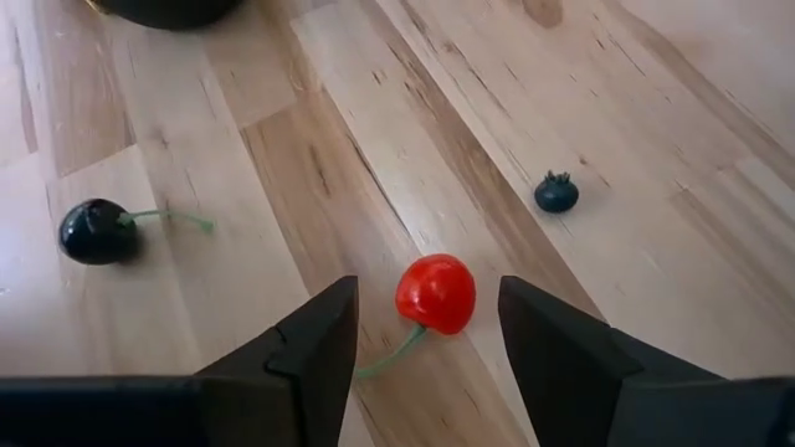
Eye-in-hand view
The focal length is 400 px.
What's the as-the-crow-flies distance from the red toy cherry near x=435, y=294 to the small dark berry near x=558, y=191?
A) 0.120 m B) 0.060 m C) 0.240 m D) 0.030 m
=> B
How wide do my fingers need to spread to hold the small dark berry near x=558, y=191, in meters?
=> 0.014 m
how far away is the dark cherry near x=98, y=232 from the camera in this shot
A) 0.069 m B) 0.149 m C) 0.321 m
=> B
